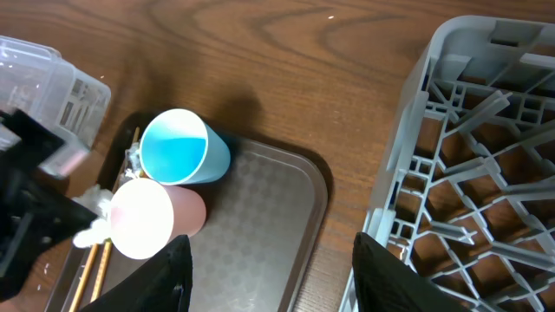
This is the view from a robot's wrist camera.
**In three-dimensional space, how far apart are the surface at (x=54, y=167) and the surface at (x=327, y=107), in cm? No need to be exact.**
Approx. 29 centimetres.

**In three-dimensional space, how far apart are the surface at (x=133, y=237) and the surface at (x=239, y=112), in cm? No need to be exact.**
Approx. 19 centimetres.

**In three-dimensional space, how far apart are the surface at (x=368, y=102) and the surface at (x=532, y=105), in cm? No need to be exact.**
Approx. 15 centimetres.

